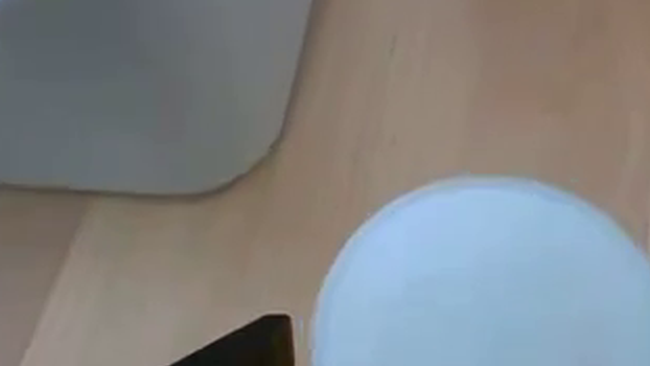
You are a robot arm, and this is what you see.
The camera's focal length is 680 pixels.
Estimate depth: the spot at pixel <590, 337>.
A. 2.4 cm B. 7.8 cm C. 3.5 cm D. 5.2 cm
B.
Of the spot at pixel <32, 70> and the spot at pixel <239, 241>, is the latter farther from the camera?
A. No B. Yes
B.
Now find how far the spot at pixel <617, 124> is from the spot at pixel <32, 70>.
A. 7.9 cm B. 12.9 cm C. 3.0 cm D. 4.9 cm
B.
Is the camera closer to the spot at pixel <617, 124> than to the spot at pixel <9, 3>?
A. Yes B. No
B.
